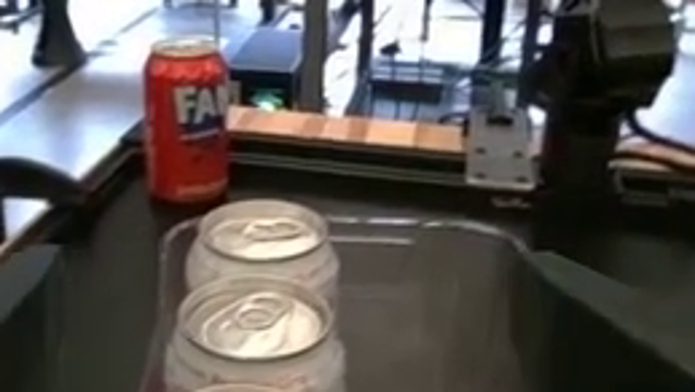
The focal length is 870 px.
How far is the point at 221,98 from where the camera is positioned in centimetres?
66.6

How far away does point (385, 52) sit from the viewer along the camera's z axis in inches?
126.99

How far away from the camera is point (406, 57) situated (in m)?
3.26

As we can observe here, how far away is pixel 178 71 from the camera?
0.64 m

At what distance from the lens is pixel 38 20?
374.6cm

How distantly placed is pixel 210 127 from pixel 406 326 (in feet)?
0.90

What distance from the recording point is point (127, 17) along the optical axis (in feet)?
13.21

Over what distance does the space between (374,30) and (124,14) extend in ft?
5.09

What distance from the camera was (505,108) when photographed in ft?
2.65

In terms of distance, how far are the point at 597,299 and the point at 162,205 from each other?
618mm

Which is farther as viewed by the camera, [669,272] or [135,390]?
[669,272]

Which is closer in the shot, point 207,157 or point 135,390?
point 135,390

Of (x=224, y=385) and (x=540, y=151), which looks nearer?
(x=224, y=385)

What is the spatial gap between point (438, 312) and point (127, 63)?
3.53 m

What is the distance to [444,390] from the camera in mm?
476

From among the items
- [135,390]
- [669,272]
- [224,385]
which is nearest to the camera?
[224,385]

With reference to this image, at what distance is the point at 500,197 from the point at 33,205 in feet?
1.22

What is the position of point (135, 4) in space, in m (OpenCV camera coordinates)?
(-1.025, -0.927, 4.057)

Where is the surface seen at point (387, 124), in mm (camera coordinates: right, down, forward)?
(36, -71, 867)

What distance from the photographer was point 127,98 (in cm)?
336.7

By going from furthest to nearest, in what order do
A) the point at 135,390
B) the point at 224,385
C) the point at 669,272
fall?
the point at 669,272 > the point at 135,390 > the point at 224,385

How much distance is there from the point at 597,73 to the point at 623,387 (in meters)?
0.60

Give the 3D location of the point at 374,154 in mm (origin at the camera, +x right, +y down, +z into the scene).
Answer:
(21, -38, 787)
